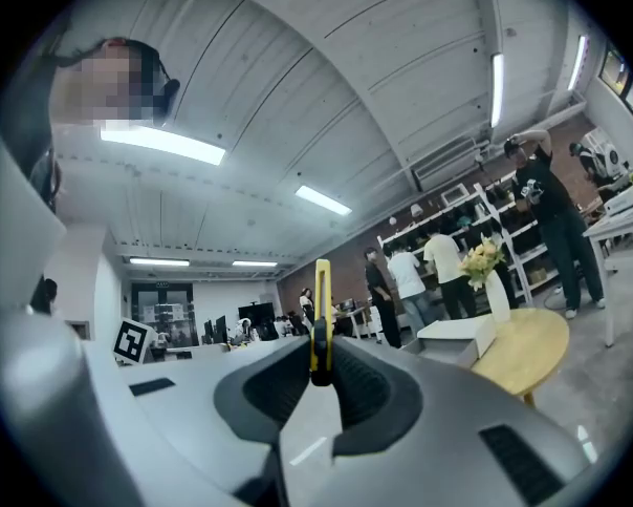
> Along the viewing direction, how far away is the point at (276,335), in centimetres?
424.3
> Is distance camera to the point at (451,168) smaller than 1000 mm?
No.
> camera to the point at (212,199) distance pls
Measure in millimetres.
2303
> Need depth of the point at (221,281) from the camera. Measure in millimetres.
5213
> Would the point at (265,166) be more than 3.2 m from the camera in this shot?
No.
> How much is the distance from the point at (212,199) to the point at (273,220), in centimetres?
131.8
